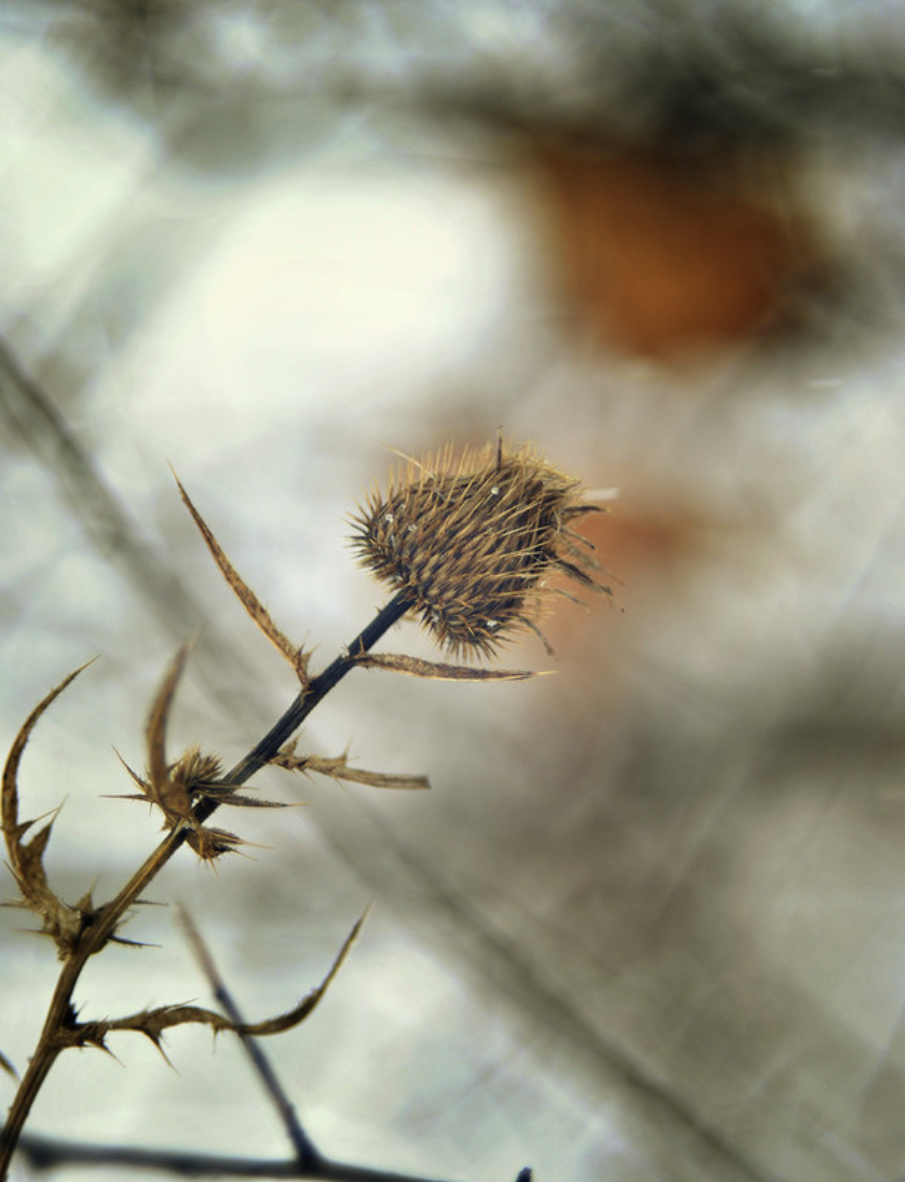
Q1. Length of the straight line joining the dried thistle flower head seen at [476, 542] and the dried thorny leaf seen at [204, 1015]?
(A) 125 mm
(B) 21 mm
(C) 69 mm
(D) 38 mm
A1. C

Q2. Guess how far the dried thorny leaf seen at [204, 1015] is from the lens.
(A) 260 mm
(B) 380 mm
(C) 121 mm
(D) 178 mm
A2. C

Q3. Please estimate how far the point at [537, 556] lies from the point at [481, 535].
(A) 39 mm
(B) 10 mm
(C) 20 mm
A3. B

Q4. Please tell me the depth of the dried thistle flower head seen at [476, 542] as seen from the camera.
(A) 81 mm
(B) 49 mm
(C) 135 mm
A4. C

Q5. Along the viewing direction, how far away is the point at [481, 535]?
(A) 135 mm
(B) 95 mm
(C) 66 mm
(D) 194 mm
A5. A

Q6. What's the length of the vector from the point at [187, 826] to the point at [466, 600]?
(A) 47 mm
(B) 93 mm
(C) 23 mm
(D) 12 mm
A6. A

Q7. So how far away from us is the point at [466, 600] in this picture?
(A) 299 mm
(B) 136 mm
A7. B

